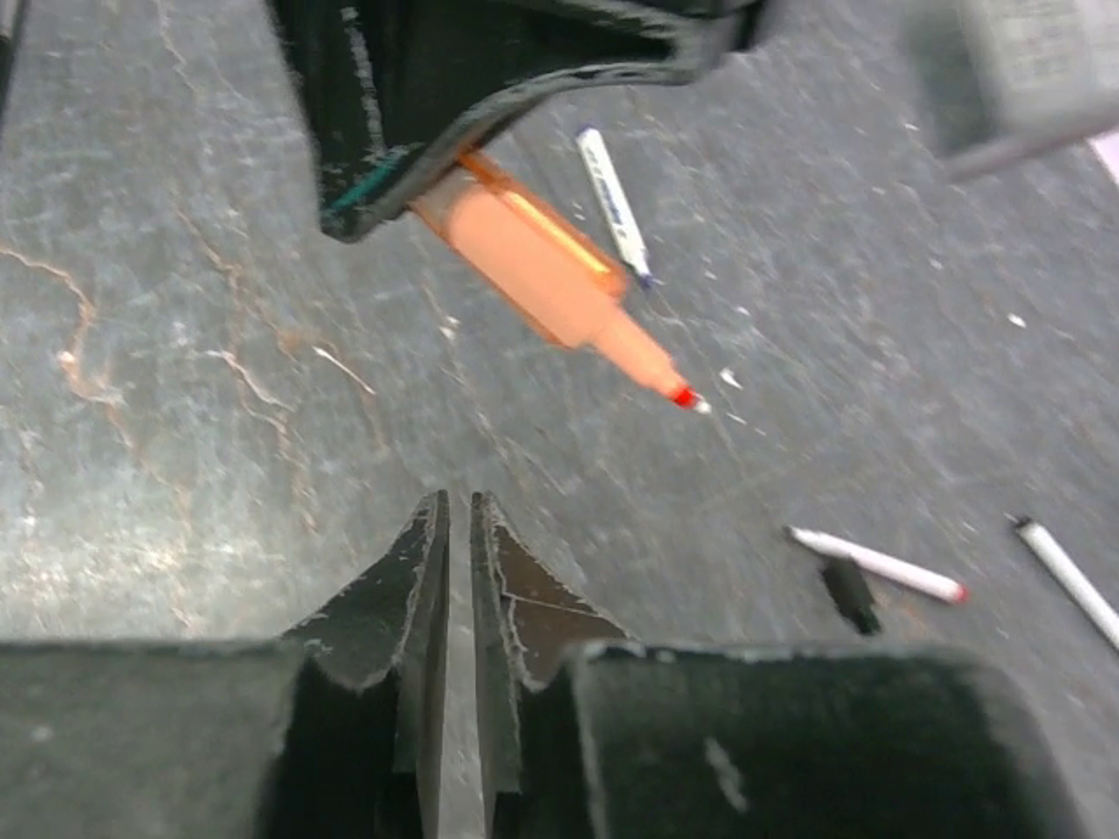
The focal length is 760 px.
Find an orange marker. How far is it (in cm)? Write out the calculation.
Location: (535, 257)
Endpoints: (538, 331), (609, 257)
Size in pixels = sqrt((609 - 538)^2 + (331 - 257)^2) = 103 px
Real size: about 2.6 cm
Distance from the camera = focal length * real size / size in pixels = 760 * 2.6 / 103 = 19.2 cm
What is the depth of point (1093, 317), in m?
0.453
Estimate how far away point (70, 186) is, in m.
0.357
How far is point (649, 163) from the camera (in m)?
0.440
